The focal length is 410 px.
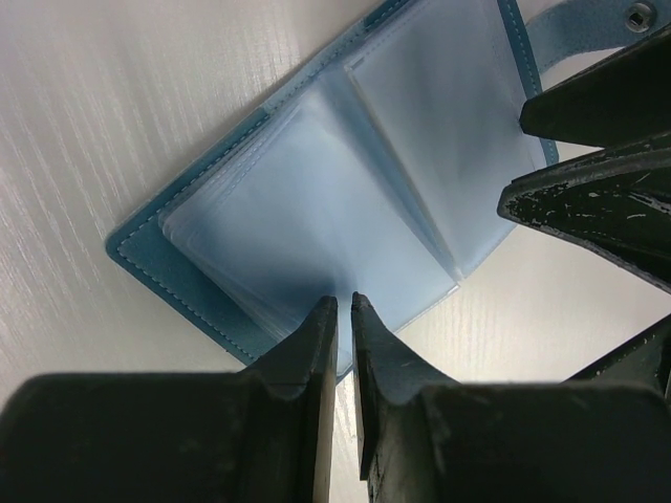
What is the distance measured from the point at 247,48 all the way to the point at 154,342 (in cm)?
9.2

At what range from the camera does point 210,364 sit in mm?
140

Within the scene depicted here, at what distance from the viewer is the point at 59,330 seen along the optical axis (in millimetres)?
114

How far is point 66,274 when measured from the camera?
11.1 centimetres

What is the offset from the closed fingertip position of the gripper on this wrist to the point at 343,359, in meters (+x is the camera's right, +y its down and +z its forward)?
(0.000, 0.024, 0.014)

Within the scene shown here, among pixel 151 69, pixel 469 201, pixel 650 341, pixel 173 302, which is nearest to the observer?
pixel 151 69

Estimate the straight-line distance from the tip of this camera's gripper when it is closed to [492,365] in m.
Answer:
0.116

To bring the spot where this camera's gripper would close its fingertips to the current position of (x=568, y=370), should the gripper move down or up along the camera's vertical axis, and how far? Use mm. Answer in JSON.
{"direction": "down", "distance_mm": 58}

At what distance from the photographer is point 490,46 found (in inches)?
5.65

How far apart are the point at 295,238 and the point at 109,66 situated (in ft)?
0.221

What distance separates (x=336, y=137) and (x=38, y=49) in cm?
7.7

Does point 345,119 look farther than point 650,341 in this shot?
No

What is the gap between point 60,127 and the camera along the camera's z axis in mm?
100

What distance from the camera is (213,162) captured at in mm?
117

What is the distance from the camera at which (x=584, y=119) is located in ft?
0.474

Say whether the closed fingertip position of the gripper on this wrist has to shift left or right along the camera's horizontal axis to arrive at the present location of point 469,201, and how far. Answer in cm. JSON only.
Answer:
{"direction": "right", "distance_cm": 4.8}

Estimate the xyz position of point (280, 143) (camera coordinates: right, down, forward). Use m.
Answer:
(-0.018, -0.032, 0.121)

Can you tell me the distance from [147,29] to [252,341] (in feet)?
0.316

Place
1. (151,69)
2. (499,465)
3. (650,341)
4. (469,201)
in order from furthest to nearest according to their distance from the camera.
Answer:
1. (650,341)
2. (469,201)
3. (151,69)
4. (499,465)

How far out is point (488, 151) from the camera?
6.08 inches

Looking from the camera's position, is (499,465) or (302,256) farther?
(302,256)

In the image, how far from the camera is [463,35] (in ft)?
0.448

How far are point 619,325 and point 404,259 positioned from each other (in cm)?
21.2

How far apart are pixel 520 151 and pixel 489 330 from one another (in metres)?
0.093

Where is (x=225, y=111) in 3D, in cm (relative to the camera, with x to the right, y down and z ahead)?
(-3.3, -4.0, 11.7)

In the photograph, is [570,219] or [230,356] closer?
[570,219]

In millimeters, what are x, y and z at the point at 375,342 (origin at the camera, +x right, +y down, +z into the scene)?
(8, 21, 97)
